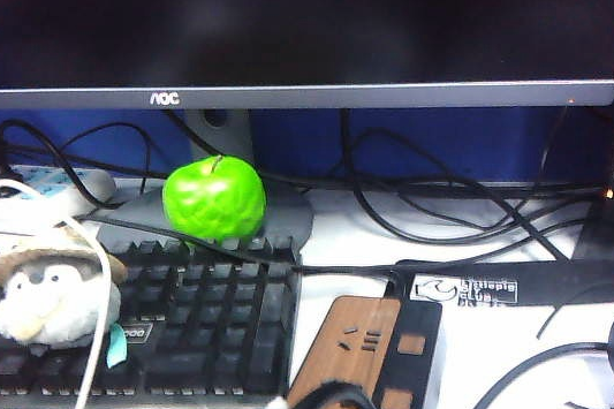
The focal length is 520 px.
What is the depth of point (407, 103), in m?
0.361
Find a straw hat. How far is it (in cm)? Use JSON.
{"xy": [61, 242], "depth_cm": 29.9}
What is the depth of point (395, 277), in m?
0.403
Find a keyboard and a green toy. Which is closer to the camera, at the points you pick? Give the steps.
Keyboard: at (207, 317), depth ≈ 31.7 cm
Green toy: at (214, 195), depth ≈ 39.0 cm
Comparison: 31.7 < 39.0
Answer: keyboard
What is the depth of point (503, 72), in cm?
33.9
